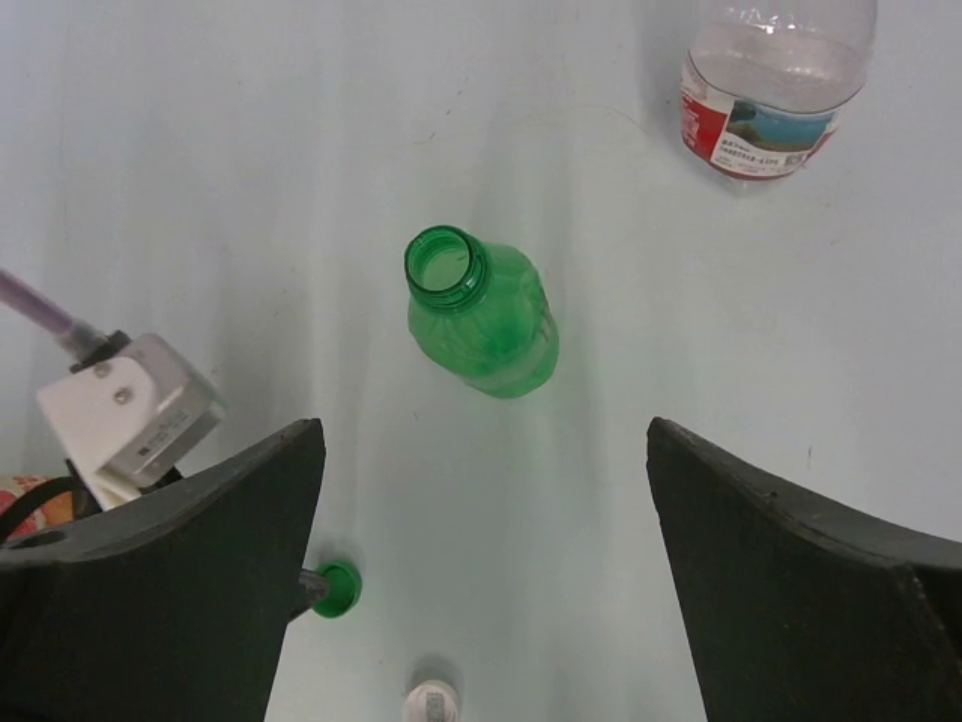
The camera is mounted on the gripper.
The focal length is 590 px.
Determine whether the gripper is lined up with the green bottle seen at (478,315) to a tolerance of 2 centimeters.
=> No
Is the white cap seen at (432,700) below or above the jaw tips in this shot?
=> Below
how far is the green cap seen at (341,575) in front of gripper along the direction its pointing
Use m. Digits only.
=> 0.039
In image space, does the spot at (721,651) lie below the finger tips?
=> Yes
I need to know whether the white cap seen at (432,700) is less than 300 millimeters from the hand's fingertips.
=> Yes
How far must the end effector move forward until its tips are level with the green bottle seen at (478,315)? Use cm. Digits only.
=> 7.1
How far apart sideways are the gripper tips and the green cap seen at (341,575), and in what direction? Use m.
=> left: 0.084
